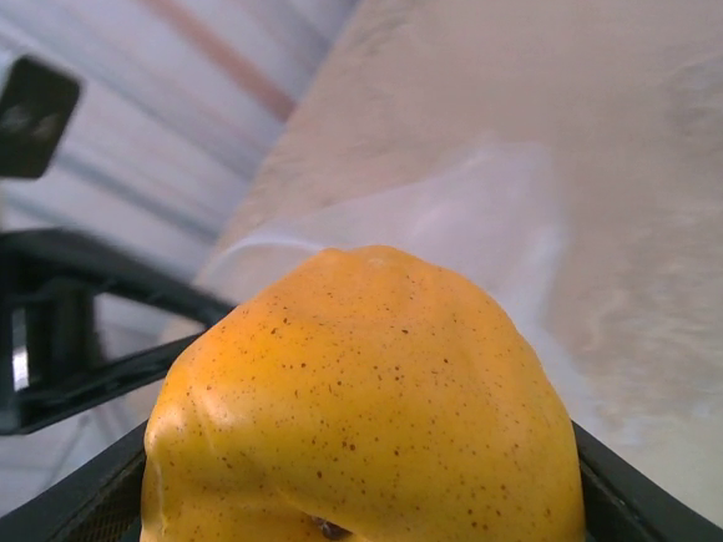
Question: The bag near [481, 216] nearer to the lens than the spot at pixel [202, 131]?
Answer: yes

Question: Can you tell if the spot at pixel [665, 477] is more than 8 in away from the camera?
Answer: yes

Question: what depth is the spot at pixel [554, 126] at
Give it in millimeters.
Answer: Approximately 426 mm.

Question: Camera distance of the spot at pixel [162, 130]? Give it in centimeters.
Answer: Its depth is about 65 cm.

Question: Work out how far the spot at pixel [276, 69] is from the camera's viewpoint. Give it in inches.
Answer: Roughly 28 in from the viewpoint.

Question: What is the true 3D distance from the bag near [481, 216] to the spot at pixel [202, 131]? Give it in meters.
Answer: It's about 0.44 m.

